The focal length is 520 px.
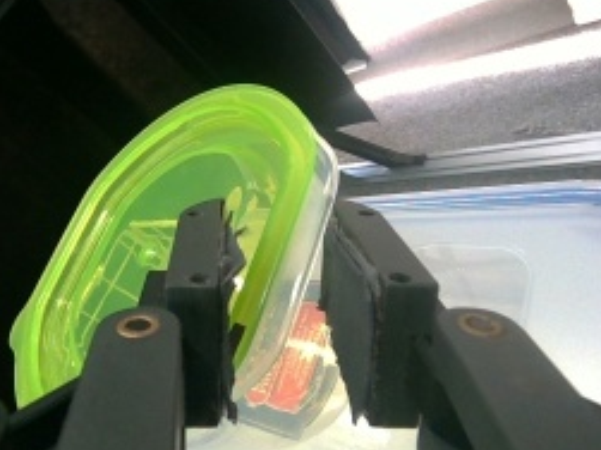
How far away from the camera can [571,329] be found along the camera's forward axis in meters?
0.13

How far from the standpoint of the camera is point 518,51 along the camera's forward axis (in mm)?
1475

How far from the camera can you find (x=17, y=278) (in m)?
1.09

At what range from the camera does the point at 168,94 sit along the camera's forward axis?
137.4cm

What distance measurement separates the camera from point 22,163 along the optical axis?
109.4 centimetres

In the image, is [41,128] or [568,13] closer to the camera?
[41,128]

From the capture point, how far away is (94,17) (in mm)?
1201

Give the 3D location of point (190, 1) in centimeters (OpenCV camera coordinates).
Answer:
(-28.3, -57.4, 129.3)

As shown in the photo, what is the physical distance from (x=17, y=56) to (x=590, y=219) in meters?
1.23

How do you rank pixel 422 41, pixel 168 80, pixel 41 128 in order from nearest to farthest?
1. pixel 41 128
2. pixel 168 80
3. pixel 422 41

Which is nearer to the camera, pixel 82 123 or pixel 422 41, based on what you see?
pixel 82 123

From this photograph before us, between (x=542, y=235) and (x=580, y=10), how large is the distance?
1547mm

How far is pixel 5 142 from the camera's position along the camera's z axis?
1065 mm

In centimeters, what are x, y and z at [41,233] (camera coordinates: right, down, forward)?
(-59.4, 2.0, 112.8)

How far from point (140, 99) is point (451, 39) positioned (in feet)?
3.12

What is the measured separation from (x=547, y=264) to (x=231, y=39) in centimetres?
138.4

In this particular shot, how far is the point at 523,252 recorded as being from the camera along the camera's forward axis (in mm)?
150

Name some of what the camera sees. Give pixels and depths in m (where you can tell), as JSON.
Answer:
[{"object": "lime-green lid", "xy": [183, 199]}, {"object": "blue-rimmed lid", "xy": [566, 274], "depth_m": 0.140}]
